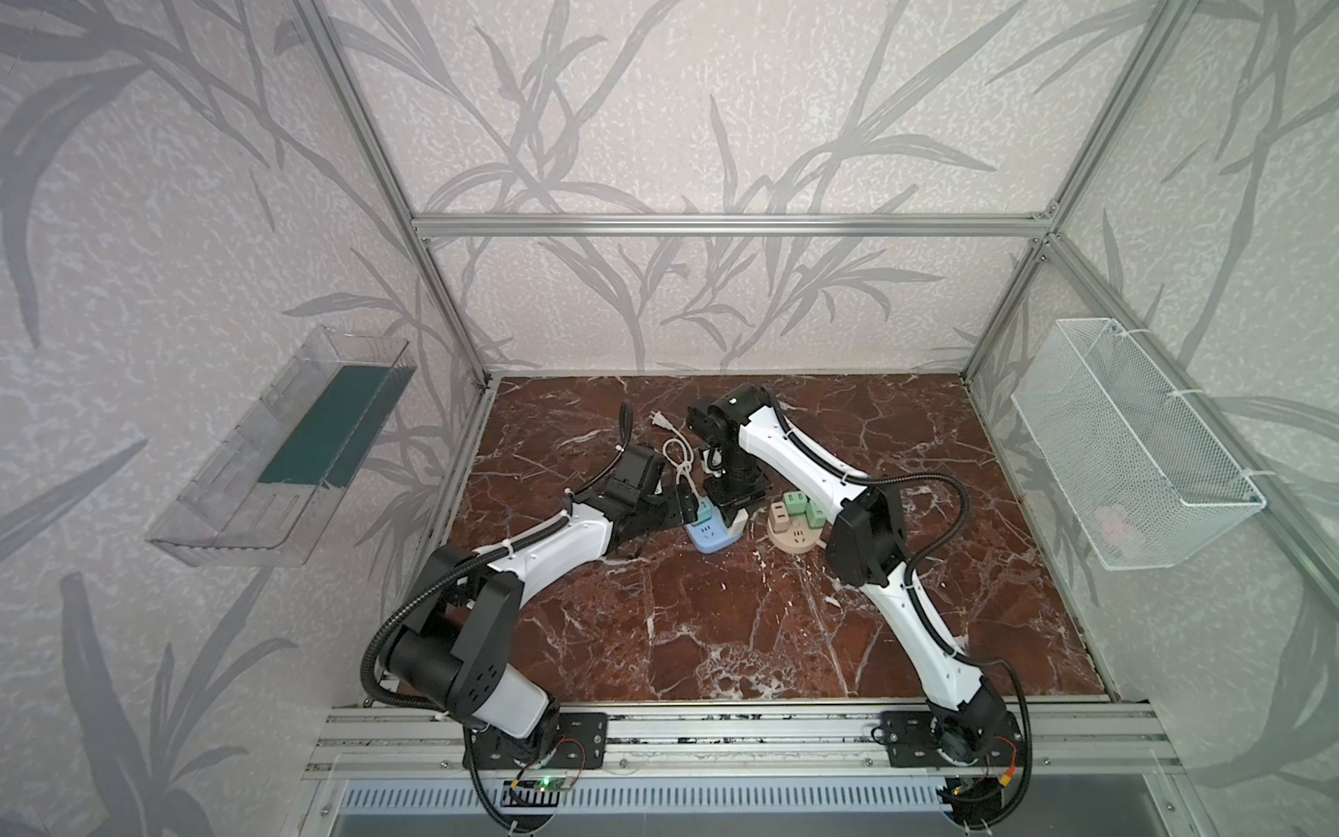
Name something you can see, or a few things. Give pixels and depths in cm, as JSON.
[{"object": "aluminium front rail", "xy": [582, 742], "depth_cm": 74.6}]
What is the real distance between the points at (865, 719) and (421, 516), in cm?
89.2
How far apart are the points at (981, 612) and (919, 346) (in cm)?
62.0
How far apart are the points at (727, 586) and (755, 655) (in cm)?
12.2
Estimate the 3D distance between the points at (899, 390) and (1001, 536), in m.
0.393
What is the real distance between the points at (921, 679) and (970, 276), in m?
0.815
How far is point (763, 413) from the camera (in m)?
0.708
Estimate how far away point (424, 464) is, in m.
1.048
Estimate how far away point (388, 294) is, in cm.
93.3
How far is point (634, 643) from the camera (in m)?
0.847
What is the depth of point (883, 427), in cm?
115.1
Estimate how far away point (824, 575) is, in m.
0.920
